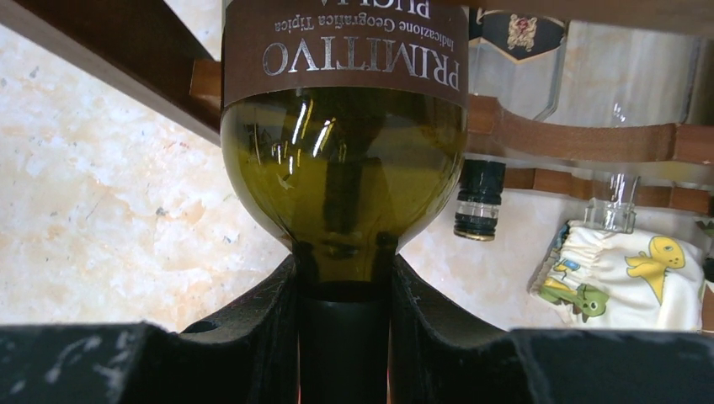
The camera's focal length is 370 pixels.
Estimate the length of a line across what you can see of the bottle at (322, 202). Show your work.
True size ≈ 6.4 cm
Endpoints: (242, 202), (445, 202)
Size in pixels = 445 − 242 = 203 px
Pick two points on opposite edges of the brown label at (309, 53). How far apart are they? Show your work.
True size ≈ 7.4 cm
Endpoints: (223, 53), (467, 53)
Size in pixels = 467 − 223 = 244 px
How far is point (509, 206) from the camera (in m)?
0.290
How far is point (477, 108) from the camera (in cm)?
13.7
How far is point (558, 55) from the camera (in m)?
0.220
